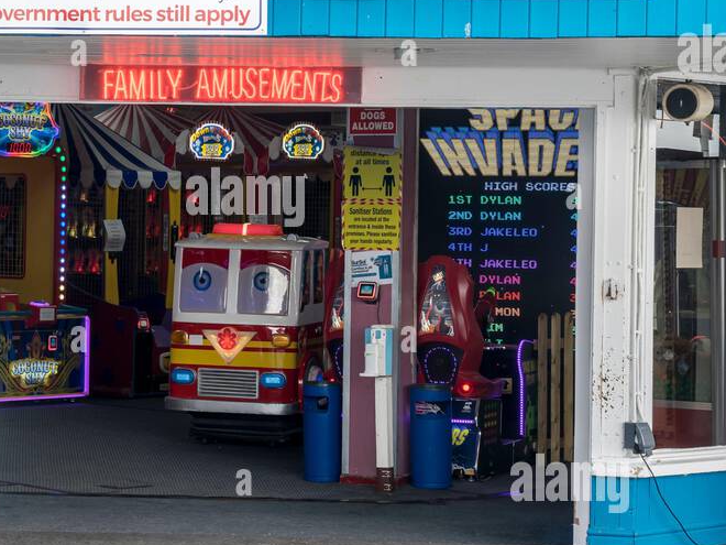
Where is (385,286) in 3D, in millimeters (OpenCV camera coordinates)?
(162, 104, 11749)

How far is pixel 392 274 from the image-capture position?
11.7 m

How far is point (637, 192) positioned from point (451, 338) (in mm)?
2856

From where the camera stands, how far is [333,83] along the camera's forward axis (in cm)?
930

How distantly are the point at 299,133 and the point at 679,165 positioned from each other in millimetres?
6587

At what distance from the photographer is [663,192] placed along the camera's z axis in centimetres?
974

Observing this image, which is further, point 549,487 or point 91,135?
point 91,135

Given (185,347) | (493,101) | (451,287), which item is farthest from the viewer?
(185,347)

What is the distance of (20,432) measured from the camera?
47.9 ft

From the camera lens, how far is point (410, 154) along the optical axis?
464 inches

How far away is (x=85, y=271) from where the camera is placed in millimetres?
17791

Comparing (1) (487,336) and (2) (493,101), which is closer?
(2) (493,101)

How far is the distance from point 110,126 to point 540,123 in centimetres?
634

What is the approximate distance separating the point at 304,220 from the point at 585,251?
8.68 metres

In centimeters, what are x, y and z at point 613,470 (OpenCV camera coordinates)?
(143, 114, 937)

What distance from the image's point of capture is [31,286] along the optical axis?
1758 cm

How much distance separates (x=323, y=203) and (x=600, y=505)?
9130mm

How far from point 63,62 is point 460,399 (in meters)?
4.42

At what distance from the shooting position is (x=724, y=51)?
8.85m

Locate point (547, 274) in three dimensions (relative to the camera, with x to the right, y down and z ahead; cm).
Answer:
(143, 2, 1265)

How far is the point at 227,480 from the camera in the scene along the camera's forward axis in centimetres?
1236

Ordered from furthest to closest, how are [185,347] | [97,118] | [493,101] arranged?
[97,118] > [185,347] > [493,101]

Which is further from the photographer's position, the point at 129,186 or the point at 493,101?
the point at 129,186
